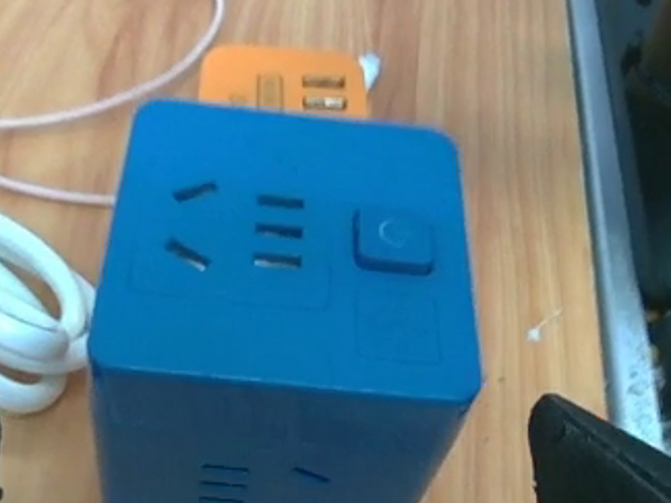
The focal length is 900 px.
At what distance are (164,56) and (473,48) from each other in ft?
0.379

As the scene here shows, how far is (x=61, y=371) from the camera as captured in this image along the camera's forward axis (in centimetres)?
20.9

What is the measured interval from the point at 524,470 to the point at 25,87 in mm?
202

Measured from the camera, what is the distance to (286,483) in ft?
0.488

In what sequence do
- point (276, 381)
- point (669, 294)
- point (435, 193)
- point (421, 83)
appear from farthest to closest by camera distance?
point (421, 83), point (669, 294), point (435, 193), point (276, 381)

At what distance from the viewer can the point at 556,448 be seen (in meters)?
0.136

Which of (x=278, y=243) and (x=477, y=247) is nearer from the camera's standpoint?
(x=278, y=243)

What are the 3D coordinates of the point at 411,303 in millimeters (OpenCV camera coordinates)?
(11, 8, 140)

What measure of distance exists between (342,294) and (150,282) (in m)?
0.029

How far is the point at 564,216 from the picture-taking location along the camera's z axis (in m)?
0.291

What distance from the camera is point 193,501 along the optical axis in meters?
0.154

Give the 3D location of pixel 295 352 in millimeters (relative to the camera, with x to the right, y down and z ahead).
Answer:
(-6, 15, 130)

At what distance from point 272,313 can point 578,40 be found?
0.265 m

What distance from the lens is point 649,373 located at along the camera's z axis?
25.4 centimetres

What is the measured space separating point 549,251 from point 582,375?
0.046 meters

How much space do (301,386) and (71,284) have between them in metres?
0.116

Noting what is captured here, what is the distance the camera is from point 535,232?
283 millimetres

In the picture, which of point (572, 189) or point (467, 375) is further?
point (572, 189)

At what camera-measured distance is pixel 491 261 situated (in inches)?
10.73

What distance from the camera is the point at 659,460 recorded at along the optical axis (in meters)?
0.113

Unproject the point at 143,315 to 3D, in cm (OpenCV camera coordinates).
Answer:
(-2.8, 1.0, 13.0)

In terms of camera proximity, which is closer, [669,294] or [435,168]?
[435,168]

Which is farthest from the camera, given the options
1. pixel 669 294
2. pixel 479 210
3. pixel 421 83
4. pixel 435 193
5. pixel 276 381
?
pixel 421 83
